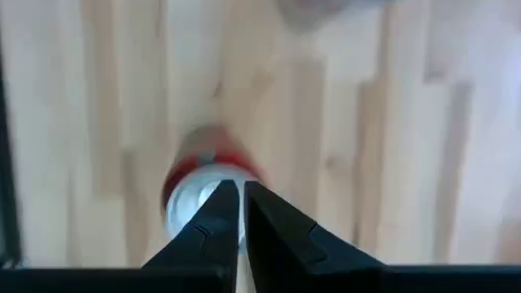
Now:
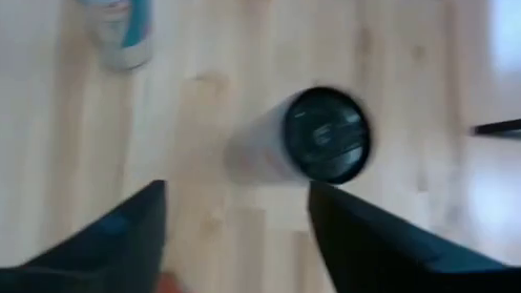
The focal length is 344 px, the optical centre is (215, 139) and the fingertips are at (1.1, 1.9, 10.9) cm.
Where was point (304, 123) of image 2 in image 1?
out of view
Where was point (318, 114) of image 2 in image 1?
out of view
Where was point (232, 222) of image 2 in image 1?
[286, 73]
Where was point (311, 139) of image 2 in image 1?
out of view
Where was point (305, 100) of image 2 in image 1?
out of view
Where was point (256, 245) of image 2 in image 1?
[314, 97]
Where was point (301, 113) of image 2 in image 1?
out of view
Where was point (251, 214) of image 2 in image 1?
[308, 65]
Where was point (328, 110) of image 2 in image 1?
out of view
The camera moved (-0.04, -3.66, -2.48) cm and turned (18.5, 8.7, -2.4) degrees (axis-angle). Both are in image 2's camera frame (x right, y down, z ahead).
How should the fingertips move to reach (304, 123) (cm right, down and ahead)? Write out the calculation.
Match in image 1: out of view, so can't triangulate
Estimated depth ≈ 18.3 cm
Right of the camera = (x − centre x) × depth ÷ focal length = (304 − 215) × 18.3 ÷ 344 = 4.7 cm
Down from the camera = (y − centre y) × depth ÷ focal length = (123 − 139) × 18.3 ÷ 344 = -0.9 cm
From the fingertips = (right, down, depth) − fingertips = (4.7, -0.9, 18.3) − (1.1, 1.9, 10.9) = (3.6, -2.8, 7.4) cm
Would the fingertips close on that exact spot? no
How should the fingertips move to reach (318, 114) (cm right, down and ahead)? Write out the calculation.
Match in image 1: out of view, so can't triangulate
Estimated depth ≈ 18.5 cm
Right of the camera = (x − centre x) × depth ÷ focal length = (318 − 215) × 18.5 ÷ 344 = 5.5 cm
Down from the camera = (y − centre y) × depth ÷ focal length = (114 − 139) × 18.5 ÷ 344 = -1.3 cm
From the fingertips = (right, down, depth) − fingertips = (5.5, -1.3, 18.5) − (1.1, 1.9, 10.9) = (4.4, -3.2, 7.6) cm
Would the fingertips close on that exact spot? no
